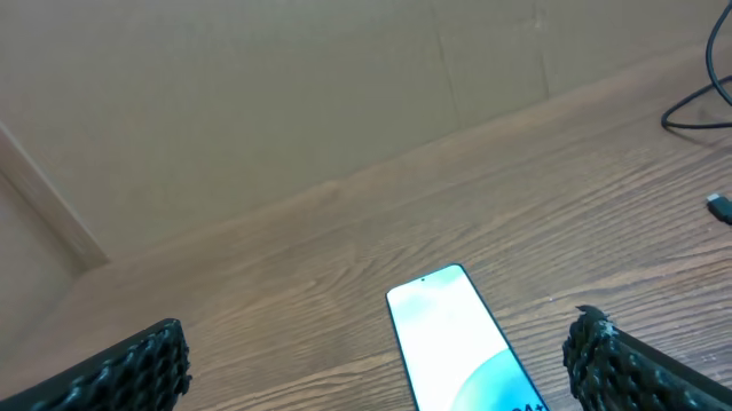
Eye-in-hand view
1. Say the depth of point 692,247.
Roughly 27.7 centimetres
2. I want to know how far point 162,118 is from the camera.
Roughly 57.4 centimetres
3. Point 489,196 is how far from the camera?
Roughly 42.6 centimetres
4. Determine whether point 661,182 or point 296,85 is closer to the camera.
Point 661,182
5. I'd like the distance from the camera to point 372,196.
Roughly 52.7 centimetres
